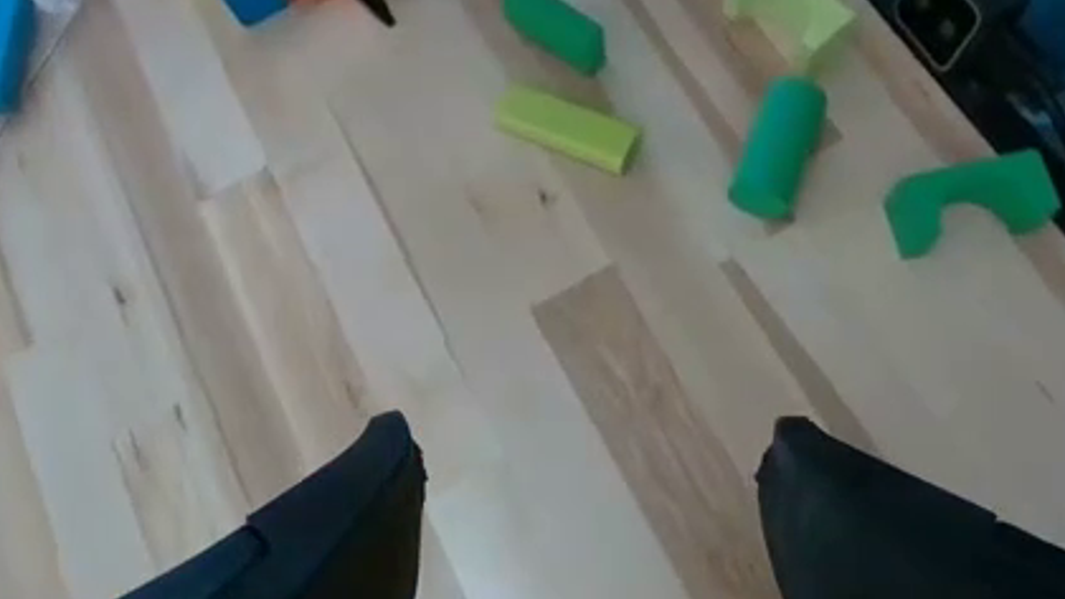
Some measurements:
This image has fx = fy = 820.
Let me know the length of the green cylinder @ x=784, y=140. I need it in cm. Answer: 6.6 cm, roughly.
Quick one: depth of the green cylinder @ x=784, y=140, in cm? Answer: The depth is 37.8 cm.
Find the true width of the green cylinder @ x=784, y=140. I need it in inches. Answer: I'd say 1.2 in.
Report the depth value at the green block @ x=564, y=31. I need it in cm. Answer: Depth: 41.3 cm.
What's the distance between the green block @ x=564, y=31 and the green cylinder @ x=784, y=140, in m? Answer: My estimate is 0.123 m.
